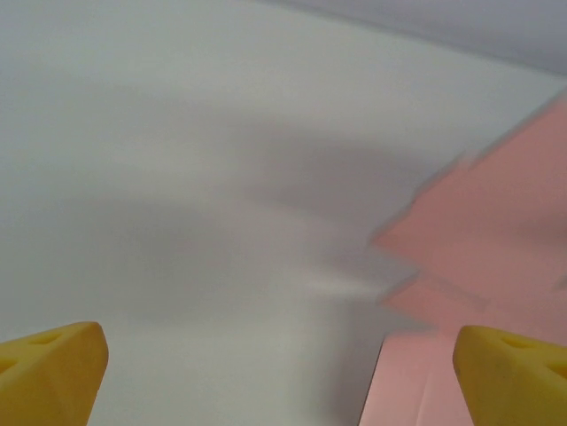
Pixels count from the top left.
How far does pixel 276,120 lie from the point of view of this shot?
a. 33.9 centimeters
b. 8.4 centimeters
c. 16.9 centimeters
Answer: a.
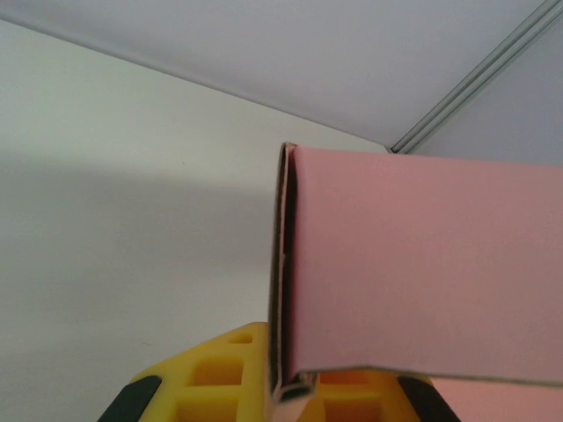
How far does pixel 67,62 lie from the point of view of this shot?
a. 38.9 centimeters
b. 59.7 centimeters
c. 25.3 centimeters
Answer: a.
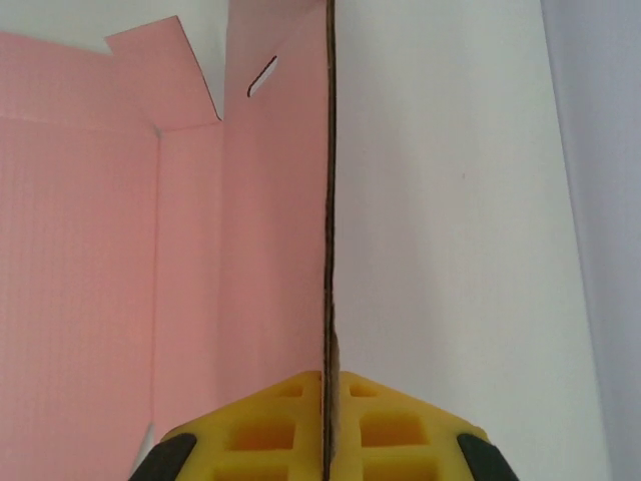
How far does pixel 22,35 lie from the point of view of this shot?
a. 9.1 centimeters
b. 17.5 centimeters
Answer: b.
